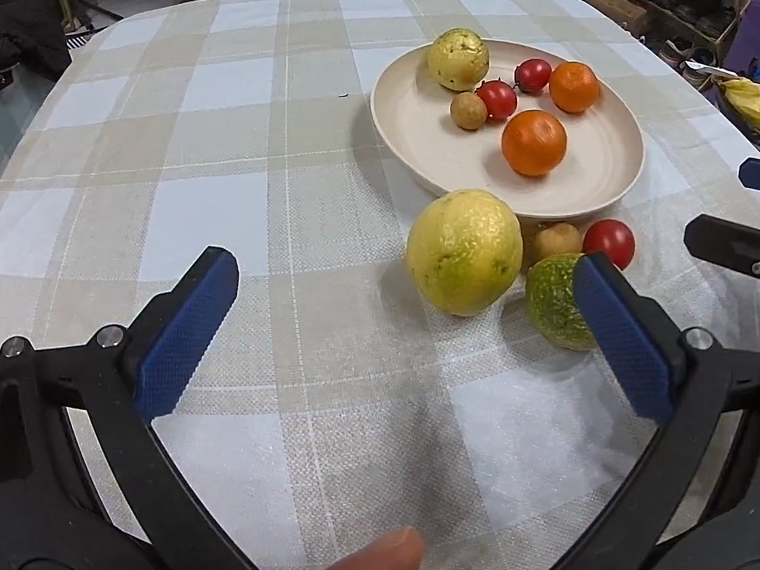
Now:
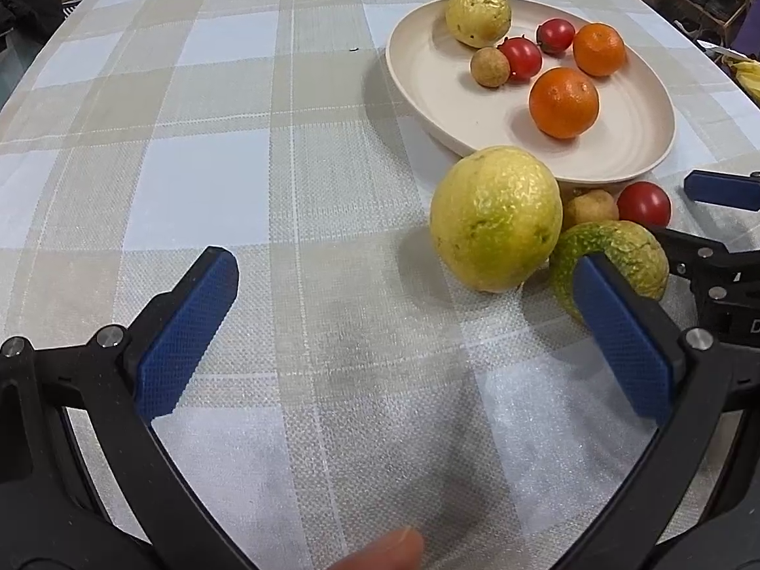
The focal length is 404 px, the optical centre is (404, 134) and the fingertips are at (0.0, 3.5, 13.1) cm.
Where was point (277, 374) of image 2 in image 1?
[276, 386]
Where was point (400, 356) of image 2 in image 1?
[381, 371]
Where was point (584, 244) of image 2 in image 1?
[559, 269]
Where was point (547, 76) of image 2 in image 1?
[518, 118]
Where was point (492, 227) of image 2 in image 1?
[455, 261]
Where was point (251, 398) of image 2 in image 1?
[251, 407]
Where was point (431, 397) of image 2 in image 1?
[408, 406]
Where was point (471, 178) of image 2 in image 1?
[438, 218]
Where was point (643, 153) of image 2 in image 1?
[612, 184]
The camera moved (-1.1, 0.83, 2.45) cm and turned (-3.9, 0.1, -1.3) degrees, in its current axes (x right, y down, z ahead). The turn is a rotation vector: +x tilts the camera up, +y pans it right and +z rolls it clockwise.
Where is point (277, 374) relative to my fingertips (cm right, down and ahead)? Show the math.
In image 1: (276, 386)
Lens distortion: too large to triangulate
Estimated depth ≈ 12.8 cm
Right of the camera ≈ -4.8 cm
Down from the camera ≈ 9.1 cm
From the fingertips = (right, down, depth) − fingertips = (-4.8, 9.1, 12.8) − (0.0, 3.5, 13.1) = (-4.8, 5.6, -0.3) cm
Would the fingertips close on that exact spot? no
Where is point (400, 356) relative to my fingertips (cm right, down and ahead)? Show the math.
In image 1: (381, 371)
Lens distortion: too large to triangulate
Estimated depth ≈ 13.9 cm
Right of the camera ≈ -0.2 cm
Down from the camera ≈ 8.6 cm
From the fingertips = (right, down, depth) − fingertips = (-0.2, 8.6, 13.9) − (0.0, 3.5, 13.1) = (-0.2, 5.1, 0.8) cm
Would the fingertips close on that exact spot? no
